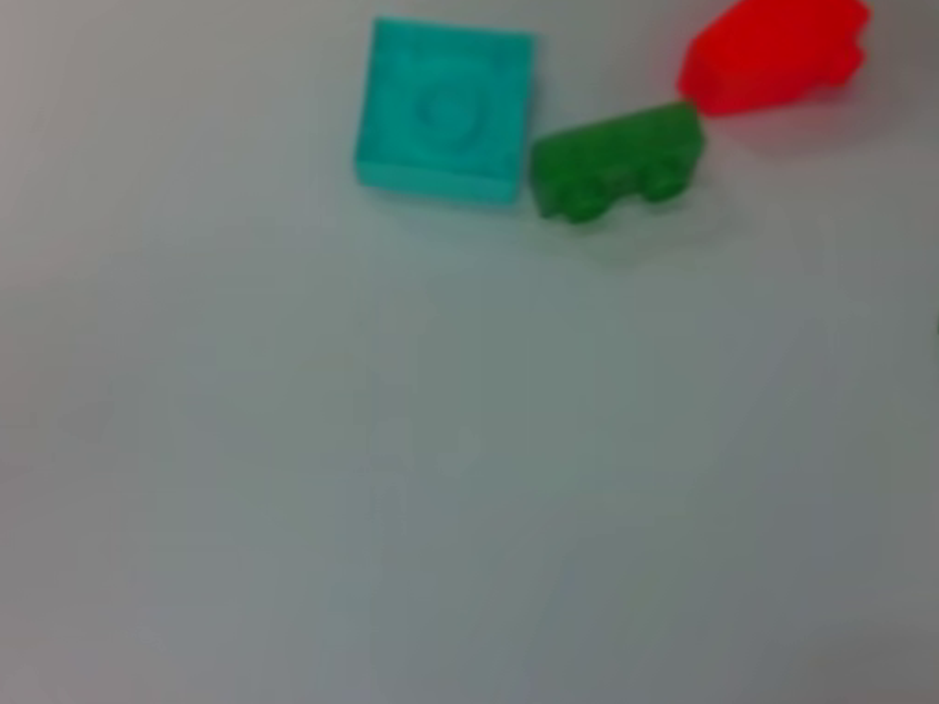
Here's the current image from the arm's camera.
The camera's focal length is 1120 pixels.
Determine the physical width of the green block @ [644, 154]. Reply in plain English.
That'd be about 1.5 centimeters.
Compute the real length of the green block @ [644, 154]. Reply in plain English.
I'd put the green block @ [644, 154] at 3.3 centimeters.
